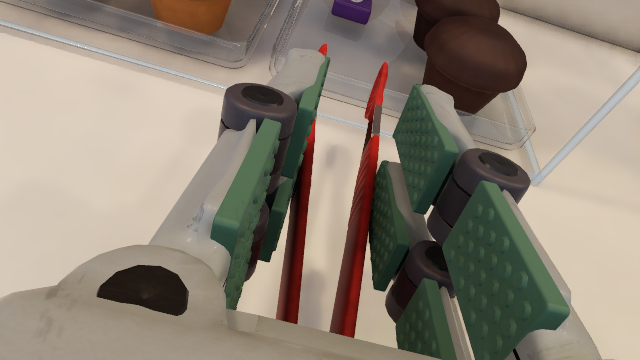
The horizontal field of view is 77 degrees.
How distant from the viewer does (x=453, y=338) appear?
0.09 m

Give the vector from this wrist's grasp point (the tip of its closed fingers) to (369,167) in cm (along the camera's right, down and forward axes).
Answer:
(0.9, 0.1, 2.1)

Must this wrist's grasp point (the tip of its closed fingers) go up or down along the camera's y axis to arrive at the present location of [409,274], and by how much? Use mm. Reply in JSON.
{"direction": "down", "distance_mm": 31}

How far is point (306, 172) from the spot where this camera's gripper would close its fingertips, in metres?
0.02

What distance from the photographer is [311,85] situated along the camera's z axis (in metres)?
0.10

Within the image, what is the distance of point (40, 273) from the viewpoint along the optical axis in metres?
0.17

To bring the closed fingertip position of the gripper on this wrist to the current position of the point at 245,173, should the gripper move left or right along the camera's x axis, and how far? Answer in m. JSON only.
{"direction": "left", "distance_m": 0.021}

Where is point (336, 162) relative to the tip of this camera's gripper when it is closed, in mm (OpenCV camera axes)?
(1, -5, 124)

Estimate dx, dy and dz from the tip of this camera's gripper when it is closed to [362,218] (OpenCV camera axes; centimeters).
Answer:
(0.4, 1.8, 0.1)

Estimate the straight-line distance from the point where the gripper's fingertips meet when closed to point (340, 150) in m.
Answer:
0.13

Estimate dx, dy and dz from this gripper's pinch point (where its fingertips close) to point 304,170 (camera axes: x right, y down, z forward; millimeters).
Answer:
(-14, 3, 10)

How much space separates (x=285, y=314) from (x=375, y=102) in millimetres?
123

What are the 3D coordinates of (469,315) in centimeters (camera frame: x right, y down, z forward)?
(2.7, 2.5, 7.4)

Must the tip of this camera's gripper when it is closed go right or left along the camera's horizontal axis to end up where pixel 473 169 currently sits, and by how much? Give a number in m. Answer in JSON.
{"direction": "right", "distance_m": 0.024}

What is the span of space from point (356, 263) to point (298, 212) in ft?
0.08

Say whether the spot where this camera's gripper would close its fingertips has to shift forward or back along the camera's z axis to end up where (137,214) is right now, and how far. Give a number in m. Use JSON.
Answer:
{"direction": "forward", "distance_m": 0.066}

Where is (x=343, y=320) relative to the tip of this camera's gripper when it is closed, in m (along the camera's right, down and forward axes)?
(-0.003, 0.042, -0.025)

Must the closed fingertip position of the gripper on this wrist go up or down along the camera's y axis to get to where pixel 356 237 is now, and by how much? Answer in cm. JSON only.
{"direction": "down", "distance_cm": 2.4}

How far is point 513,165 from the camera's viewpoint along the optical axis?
0.300 ft

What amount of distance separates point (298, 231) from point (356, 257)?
0.02 metres
